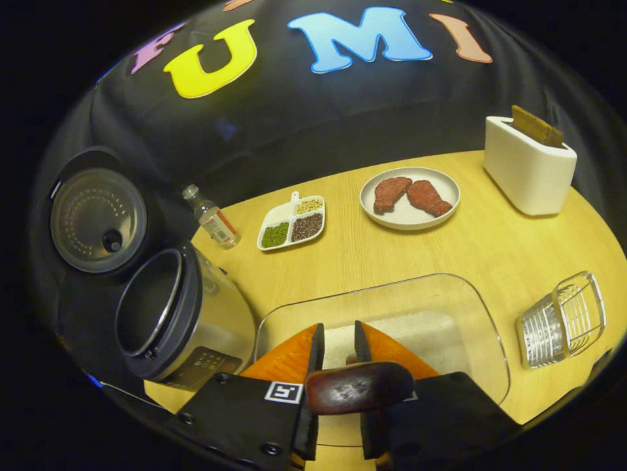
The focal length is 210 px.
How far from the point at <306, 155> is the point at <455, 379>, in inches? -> I'd say 25.5 in.
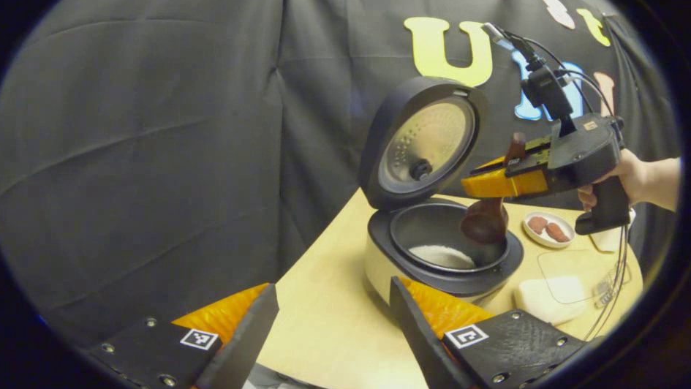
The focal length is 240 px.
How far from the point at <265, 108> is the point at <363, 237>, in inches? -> I'd say 25.8 in.
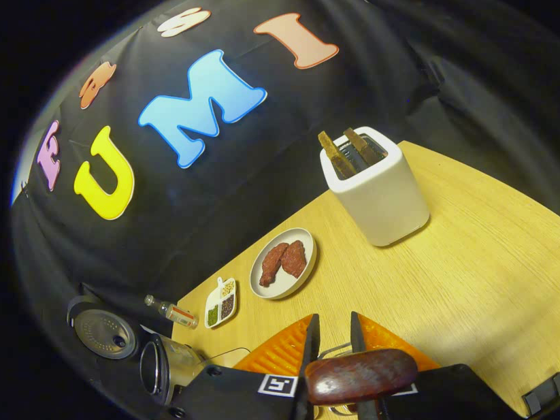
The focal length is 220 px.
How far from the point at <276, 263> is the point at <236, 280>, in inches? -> I'd say 8.0 in.
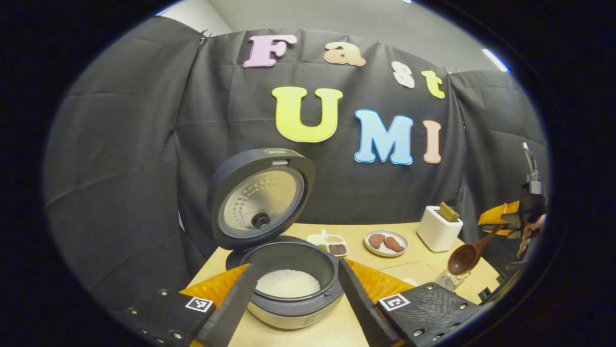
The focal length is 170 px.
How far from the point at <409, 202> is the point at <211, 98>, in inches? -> I'd say 53.6 in.
